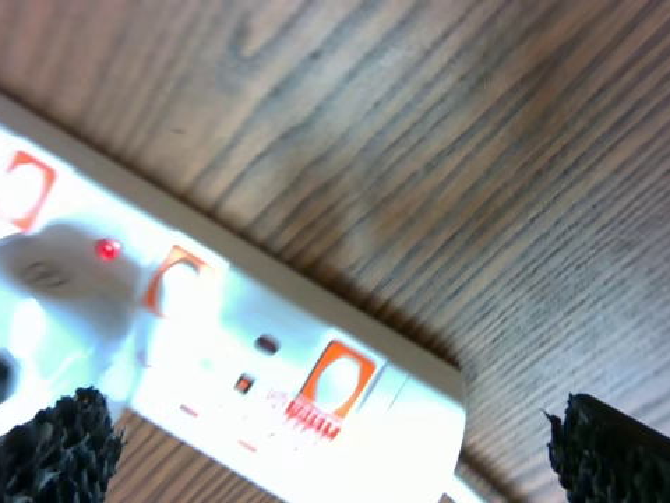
### Point (304, 239) is how far from the camera? Tell me briefly.
14.6 centimetres, roughly.

### Estimate how far from the lens point (242, 331) is. Tell me briefly.
Looks like 13.3 centimetres.

### Estimate the distance between the camera and point (39, 70). Tell me briefly.
Approximately 14.6 centimetres.

### How far do you reckon point (508, 370) is from point (39, 70)? Tell me briefly.
It's about 18.0 centimetres.

